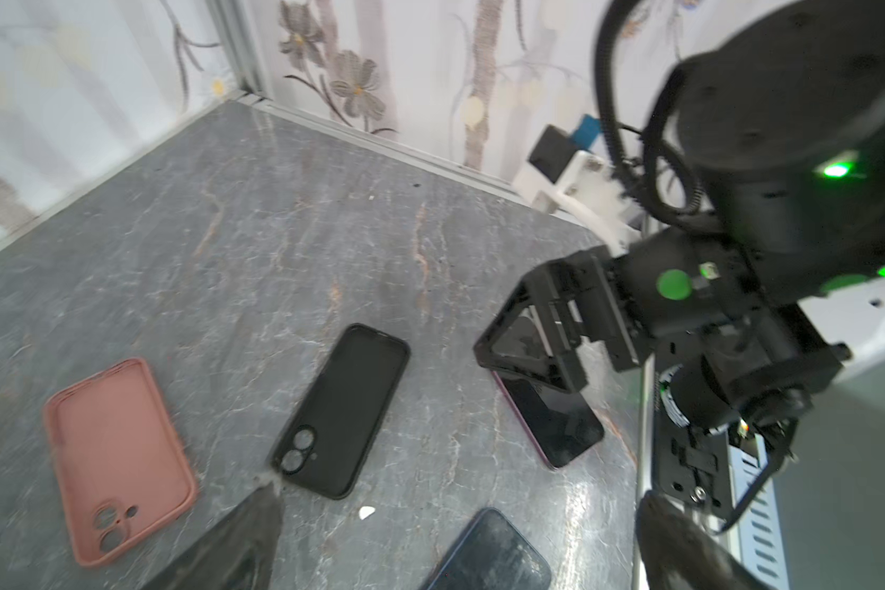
Reply with right or left: which side of the empty black phone case near 342,410 is the empty salmon case near 117,459 on in the image?

left

if the fingers only open to 0.047 meters, is the empty black phone case near 342,410 narrow enough for them?

No

